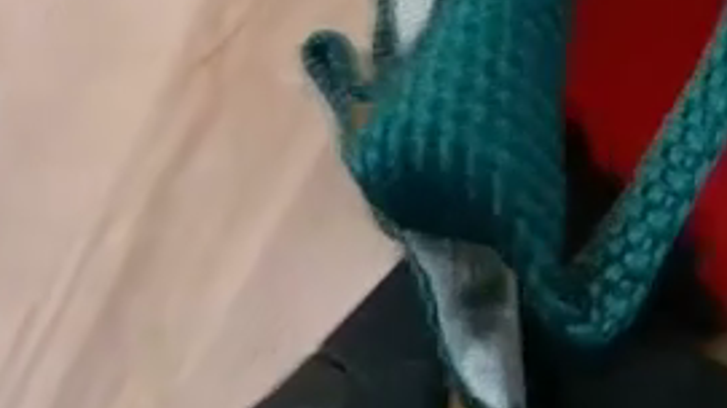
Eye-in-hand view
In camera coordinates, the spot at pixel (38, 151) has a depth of 9 inches.
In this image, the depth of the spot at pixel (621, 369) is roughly 3 inches.
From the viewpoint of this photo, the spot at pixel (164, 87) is 9 inches away.
